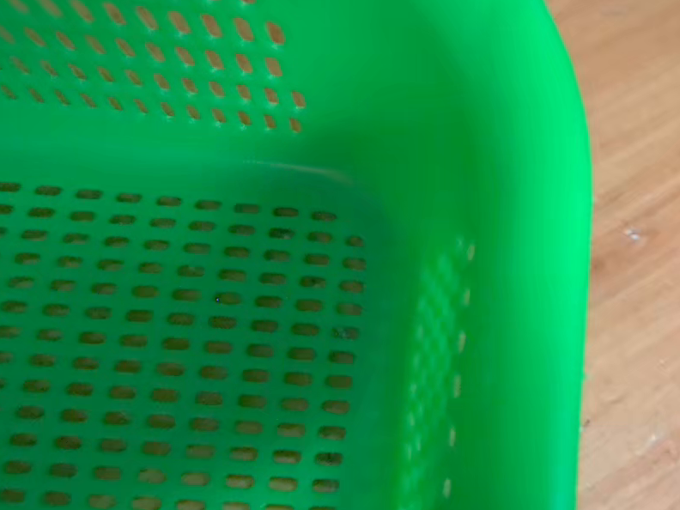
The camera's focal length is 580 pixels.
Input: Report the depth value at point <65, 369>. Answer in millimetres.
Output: It's about 187 millimetres away.
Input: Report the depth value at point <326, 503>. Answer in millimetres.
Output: It's about 169 millimetres away.
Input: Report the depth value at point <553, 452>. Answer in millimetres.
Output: It's about 77 millimetres away.
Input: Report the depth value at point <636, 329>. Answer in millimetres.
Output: It's about 167 millimetres away.
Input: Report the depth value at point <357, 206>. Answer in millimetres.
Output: It's about 181 millimetres away.
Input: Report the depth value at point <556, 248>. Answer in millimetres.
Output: It's about 82 millimetres away.
